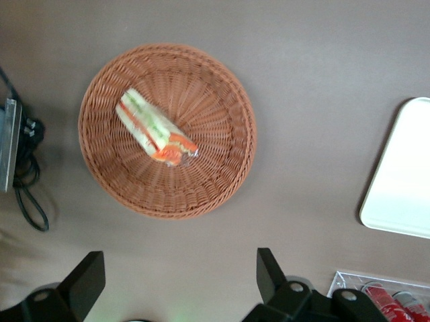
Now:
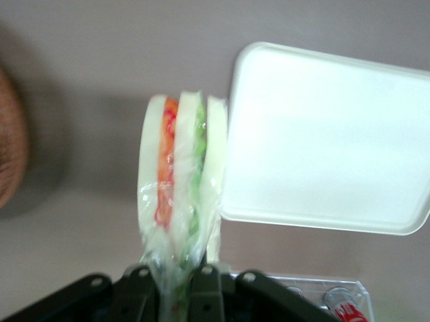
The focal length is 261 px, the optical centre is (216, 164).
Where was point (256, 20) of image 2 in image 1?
[419, 80]
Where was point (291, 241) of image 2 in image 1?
[411, 251]
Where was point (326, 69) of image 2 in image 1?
out of view
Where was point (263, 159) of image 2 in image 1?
[402, 182]
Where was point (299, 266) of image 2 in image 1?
[414, 273]
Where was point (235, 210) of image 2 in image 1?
[373, 220]
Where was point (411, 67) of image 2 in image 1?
out of view
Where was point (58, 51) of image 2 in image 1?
[274, 95]
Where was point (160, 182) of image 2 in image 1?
out of view
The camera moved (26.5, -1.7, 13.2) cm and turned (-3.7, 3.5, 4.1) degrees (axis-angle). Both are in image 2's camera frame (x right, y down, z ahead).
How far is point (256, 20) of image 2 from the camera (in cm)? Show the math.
Same point in image 1: (419, 80)
Lens distortion: small
Without the rotation = (419, 80) rotated by (3.7, -3.5, -4.1) degrees = (392, 52)
Shift in x = 392 - 256 = 136 px
Pixels from centre = 392 - 216 = 176 px
Depth = (focal length · move right - pixels from centre · move ahead) / shift = (261 · 26.5 - 176 · 13.2) / 136 = (6916.5 - 2323.2) / 136 = 4593.3 / 136 = 33.8 cm
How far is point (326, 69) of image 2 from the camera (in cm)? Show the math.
Same point in image 1: out of view, so can't triangulate
Estimated depth ≈ 36.0 cm
